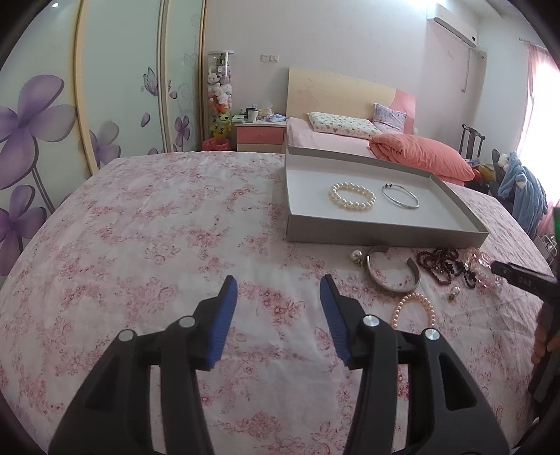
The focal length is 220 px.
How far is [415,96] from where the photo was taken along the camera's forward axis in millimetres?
1800

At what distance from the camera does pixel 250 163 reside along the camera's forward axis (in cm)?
37.4

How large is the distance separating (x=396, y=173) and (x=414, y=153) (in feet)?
3.087

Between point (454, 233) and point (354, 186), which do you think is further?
point (354, 186)

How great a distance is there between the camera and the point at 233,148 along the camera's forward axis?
1.969 metres

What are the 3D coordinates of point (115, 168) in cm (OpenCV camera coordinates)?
(-36.0, -13.1, 35.7)

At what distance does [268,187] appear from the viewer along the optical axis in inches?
12.25

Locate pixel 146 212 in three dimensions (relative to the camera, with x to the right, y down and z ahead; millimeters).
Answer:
(-175, -20, 245)

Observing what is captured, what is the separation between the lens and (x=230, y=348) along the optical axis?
13.4cm

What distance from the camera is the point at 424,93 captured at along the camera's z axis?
69.48 inches

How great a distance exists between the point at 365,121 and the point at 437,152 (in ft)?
3.247

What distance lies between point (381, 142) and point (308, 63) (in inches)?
46.35

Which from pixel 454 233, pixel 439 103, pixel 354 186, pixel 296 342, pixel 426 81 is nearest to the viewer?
pixel 296 342

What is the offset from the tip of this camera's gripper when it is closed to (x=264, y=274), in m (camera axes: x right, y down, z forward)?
(-0.013, 0.006, 0.060)

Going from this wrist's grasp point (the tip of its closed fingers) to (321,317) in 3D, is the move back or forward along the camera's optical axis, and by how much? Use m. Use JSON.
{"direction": "forward", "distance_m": 0.029}

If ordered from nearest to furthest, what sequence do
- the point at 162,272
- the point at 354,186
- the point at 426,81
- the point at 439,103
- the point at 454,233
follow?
the point at 162,272, the point at 454,233, the point at 354,186, the point at 426,81, the point at 439,103

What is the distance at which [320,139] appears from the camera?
1.514 m

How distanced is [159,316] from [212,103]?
6.937 ft

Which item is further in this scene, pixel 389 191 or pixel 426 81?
pixel 426 81

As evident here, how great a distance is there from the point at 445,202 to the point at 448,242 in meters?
0.161

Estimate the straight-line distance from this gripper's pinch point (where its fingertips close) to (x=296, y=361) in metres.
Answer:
0.060

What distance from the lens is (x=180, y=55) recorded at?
1.151 m

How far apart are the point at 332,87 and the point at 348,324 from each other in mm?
2298

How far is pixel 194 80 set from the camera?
1.560 meters

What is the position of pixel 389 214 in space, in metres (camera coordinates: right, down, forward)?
(0.158, -0.020, 0.281)

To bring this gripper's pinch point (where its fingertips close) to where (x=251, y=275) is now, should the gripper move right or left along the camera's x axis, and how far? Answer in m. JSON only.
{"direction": "left", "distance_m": 0.025}
